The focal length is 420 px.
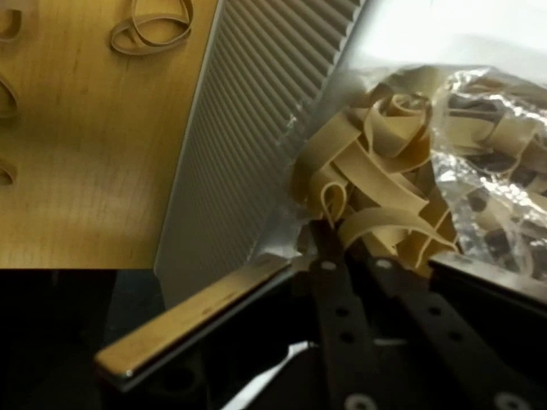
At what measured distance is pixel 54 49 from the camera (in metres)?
0.28

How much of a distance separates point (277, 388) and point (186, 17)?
0.904 ft

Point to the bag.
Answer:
(501, 187)

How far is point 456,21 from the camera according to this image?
180mm

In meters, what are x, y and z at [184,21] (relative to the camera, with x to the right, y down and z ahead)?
(-0.063, -0.128, 0.291)

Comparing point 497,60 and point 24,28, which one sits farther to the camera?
point 24,28

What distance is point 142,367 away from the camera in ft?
0.27

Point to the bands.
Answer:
(380, 179)

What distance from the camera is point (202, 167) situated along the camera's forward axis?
1.039ft

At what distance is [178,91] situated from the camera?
32.8 centimetres

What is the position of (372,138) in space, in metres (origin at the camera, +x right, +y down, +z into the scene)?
(0.039, -0.026, 0.165)

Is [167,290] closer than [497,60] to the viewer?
No

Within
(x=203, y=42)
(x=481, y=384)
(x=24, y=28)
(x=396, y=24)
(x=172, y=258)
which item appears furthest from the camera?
(x=172, y=258)

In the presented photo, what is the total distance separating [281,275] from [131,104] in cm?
25.2

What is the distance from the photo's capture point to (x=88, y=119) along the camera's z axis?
0.32 meters

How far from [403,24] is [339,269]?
0.359ft

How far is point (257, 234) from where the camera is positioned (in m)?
0.24

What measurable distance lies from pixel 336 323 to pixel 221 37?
250 mm

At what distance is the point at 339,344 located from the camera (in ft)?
0.28
